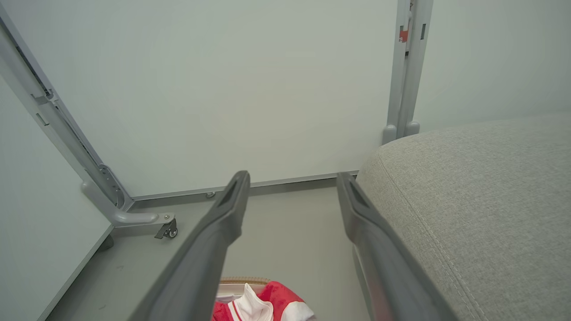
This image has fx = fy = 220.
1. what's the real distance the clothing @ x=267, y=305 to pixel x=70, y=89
78.3 cm
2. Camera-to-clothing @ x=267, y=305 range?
37.8 cm
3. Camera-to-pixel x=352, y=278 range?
52.8 cm
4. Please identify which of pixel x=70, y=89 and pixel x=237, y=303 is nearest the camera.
Pixel x=237, y=303
